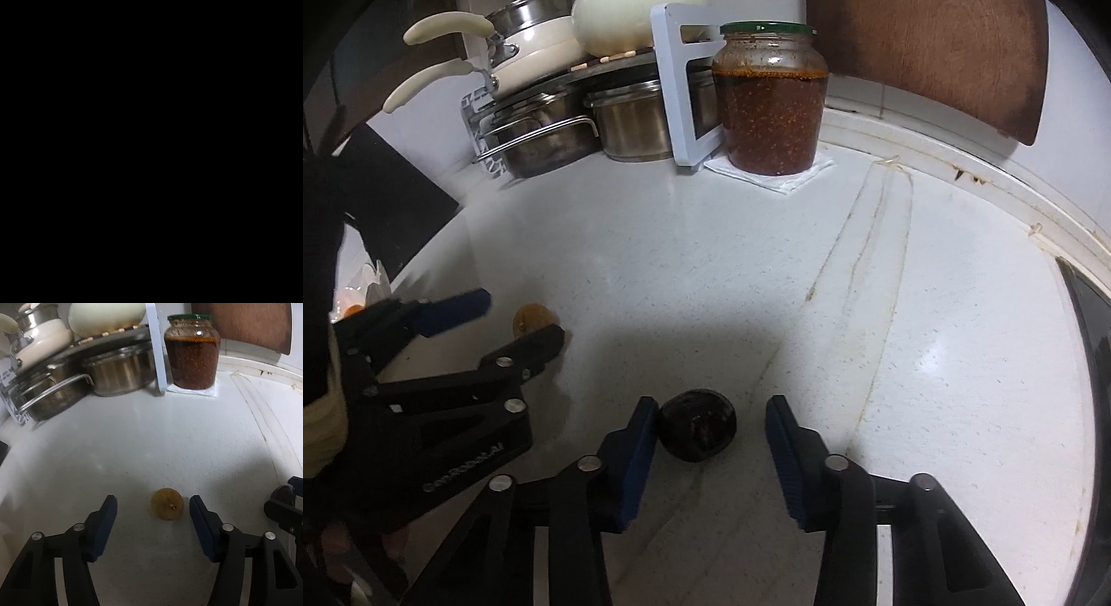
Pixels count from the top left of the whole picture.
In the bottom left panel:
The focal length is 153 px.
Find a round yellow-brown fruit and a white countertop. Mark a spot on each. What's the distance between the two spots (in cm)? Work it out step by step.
Round yellow-brown fruit: pixel (166, 507), depth ≈ 10.8 cm
White countertop: pixel (155, 444), depth ≈ 18.1 cm
Offset across the image ≈ 5.3 cm
Depth offset = 18.1 - 10.8 = 7.3 cm
Straight-line distance = √(offset across the image² + depth offset²) = √(5.3² + 7.3²) = 9.0 cm
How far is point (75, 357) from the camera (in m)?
0.229
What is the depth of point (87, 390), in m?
0.315
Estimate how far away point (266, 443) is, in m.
0.157
